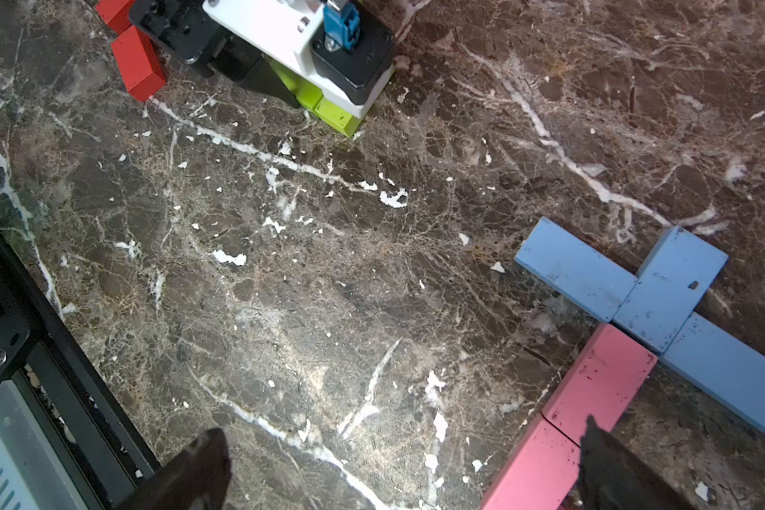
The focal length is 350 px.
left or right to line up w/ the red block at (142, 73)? left
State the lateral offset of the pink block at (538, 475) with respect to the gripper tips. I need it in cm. 7.3 centimeters to the right
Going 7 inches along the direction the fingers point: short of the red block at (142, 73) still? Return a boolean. true
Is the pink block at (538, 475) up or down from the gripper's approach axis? down
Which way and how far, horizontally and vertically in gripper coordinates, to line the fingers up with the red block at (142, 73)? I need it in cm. 23.2 centimeters to the left, 7.8 centimeters up
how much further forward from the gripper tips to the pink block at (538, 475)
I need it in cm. 5.4 centimeters
